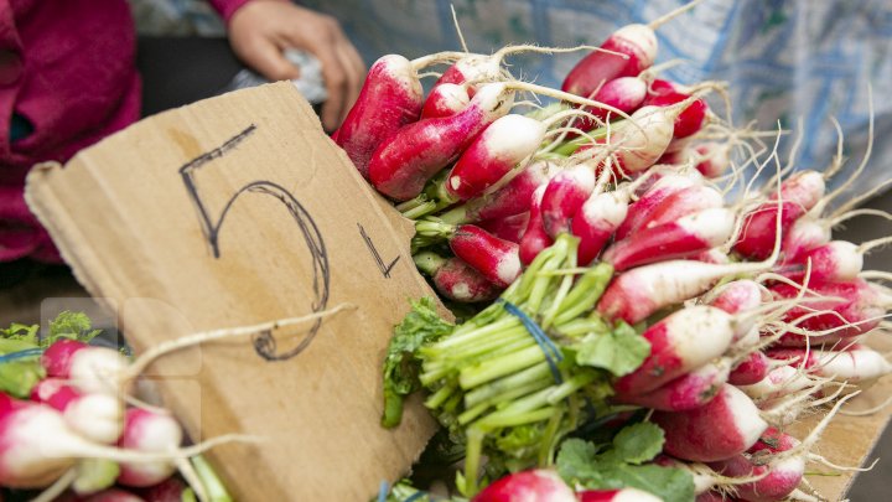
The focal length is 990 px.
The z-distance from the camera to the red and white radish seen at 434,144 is 42.7 centimetres.
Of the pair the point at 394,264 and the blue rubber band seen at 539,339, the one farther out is the point at 394,264.
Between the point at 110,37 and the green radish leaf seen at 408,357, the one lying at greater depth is the point at 110,37.
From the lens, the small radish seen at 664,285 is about 37.0 centimetres away.
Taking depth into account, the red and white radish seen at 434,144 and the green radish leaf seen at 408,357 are 9.6 centimetres apart.
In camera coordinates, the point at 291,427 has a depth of 34.4 centimetres.
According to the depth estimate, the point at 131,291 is 32.4 centimetres from the camera.
